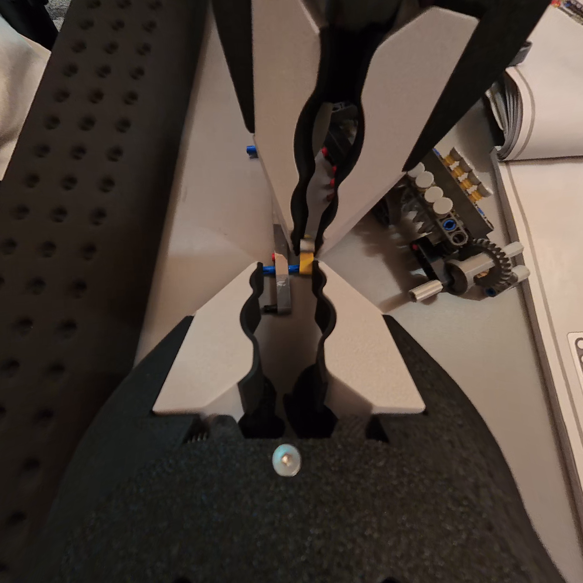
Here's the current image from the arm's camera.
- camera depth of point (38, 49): 9.0 inches
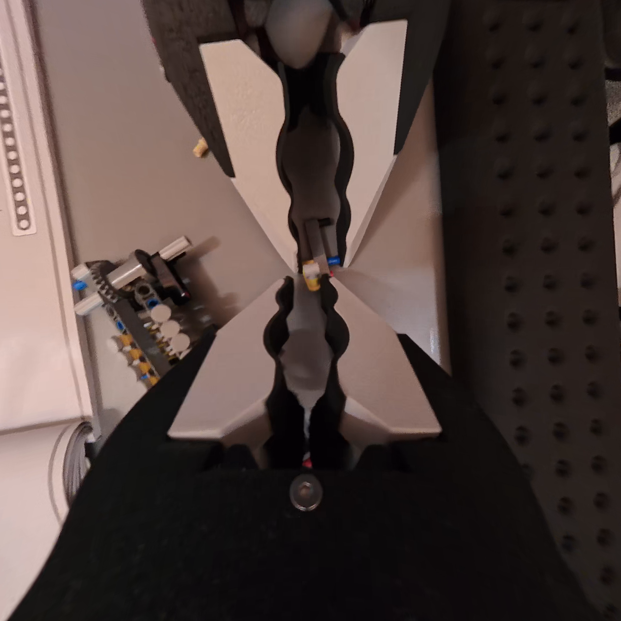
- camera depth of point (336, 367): 3.2 inches
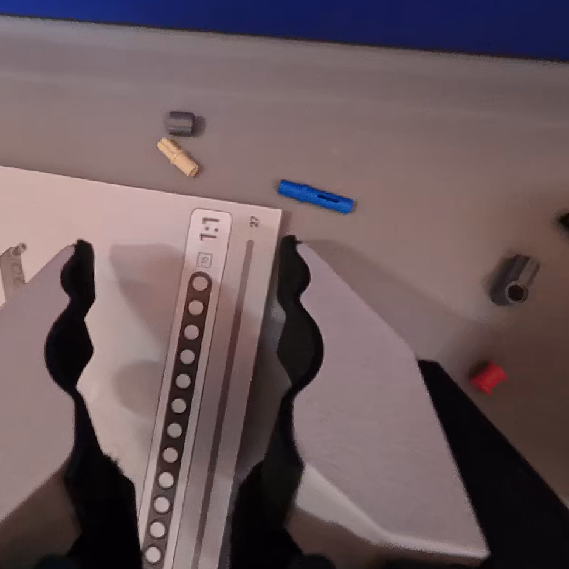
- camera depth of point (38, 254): 6.0 inches
